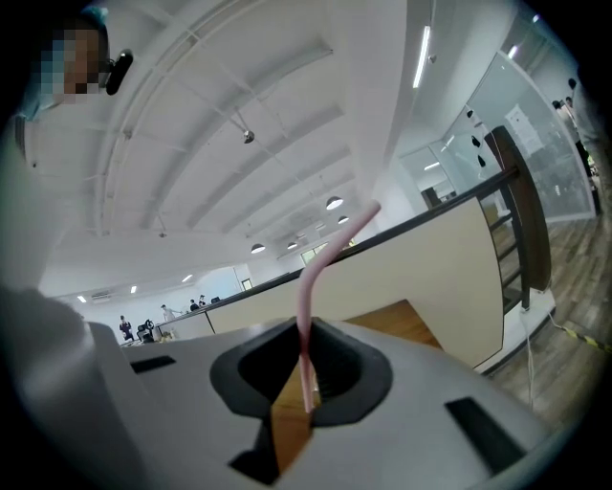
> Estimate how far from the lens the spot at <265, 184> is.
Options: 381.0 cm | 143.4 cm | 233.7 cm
381.0 cm
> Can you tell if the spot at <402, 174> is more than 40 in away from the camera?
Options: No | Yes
Yes
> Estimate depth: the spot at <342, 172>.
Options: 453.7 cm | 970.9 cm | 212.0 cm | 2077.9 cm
453.7 cm
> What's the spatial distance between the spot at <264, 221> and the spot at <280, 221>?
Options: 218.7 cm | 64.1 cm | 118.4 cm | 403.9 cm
64.1 cm
